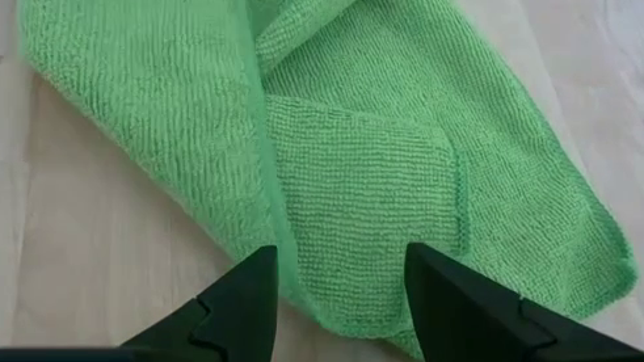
Which is farther from the spot the photo was taken from, the point at (x=438, y=1) or the point at (x=319, y=286)? Answer in JSON.
Answer:
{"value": "point at (x=438, y=1)"}
Tell me how far into the scene the point at (x=259, y=64) sits, measured from the camera. Measure in cm. Answer in JSON.
Answer:
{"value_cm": 16.1}
Kindly provide the distance between the point at (x=438, y=1) and the point at (x=607, y=268). Measure in cm. Answer in JSON.
Answer:
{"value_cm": 13.5}
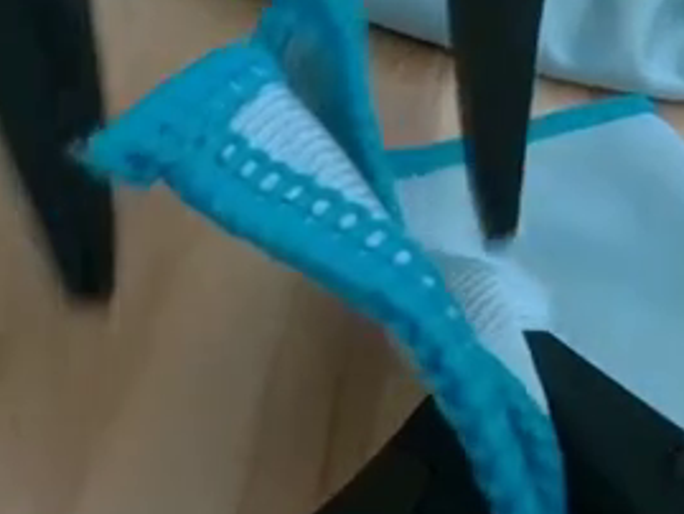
Which is farther from the spot the photo was taken from, the point at (x=639, y=408) or the point at (x=202, y=507)? Answer in JSON.
Answer:
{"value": "point at (x=202, y=507)"}
Tell me how far into the scene the point at (x=680, y=393) sits, measured from the camera. Measure in cm. Answer in JSON.
Answer:
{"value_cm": 16.9}
Kindly provide the distance between the point at (x=680, y=393) and the point at (x=202, y=507). Measure in cm. Answer in JSON.
Answer:
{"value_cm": 9.9}
